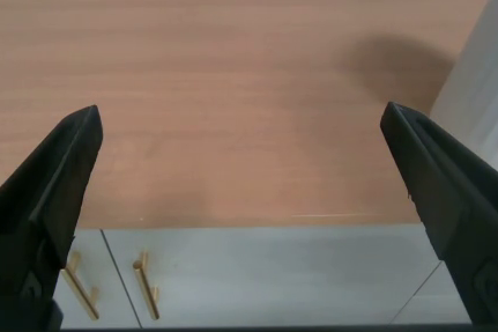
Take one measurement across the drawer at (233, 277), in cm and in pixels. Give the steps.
Real size ≈ 40.8 cm
Opposite edges: (122, 279), (428, 274)
Apparent size = sqrt((428 - 122)^2 + (279 - 274)^2) = 306 px
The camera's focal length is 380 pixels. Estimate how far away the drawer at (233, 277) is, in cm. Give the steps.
Depth = focal length * real size / apparent size = 380 * 40.8 / 306 = 50.7 cm
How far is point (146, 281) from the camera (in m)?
0.43
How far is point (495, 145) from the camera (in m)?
0.37
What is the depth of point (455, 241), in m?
0.09
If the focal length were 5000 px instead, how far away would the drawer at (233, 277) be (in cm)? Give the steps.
Depth = focal length * real size / apparent size = 5000 * 40.8 / 306 = 666.7 cm
